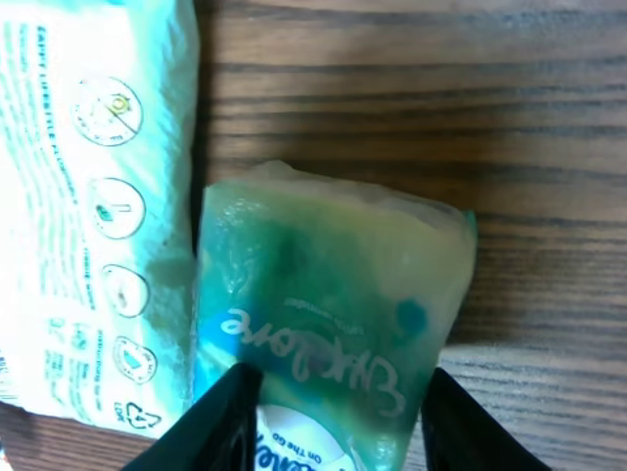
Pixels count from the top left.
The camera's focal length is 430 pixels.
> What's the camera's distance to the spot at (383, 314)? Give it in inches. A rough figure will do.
3 in
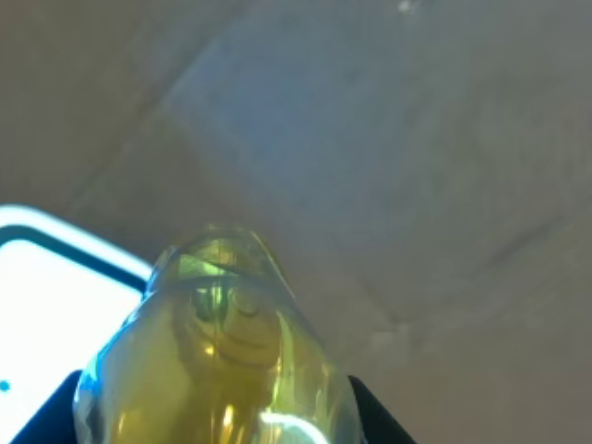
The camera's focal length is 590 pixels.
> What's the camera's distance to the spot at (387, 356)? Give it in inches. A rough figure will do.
11 in
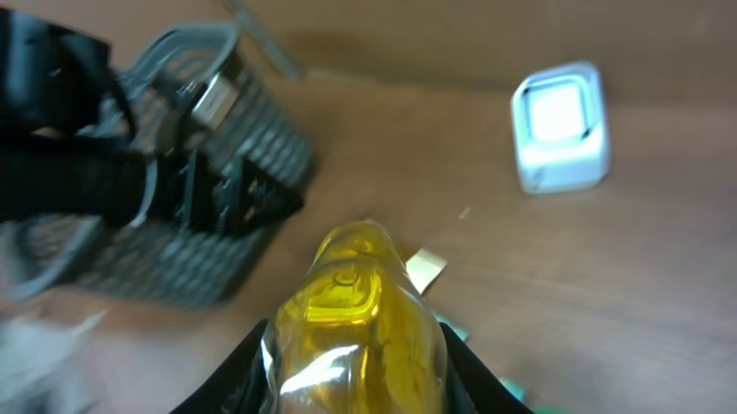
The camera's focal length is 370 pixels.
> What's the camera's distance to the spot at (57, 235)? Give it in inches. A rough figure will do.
20 in
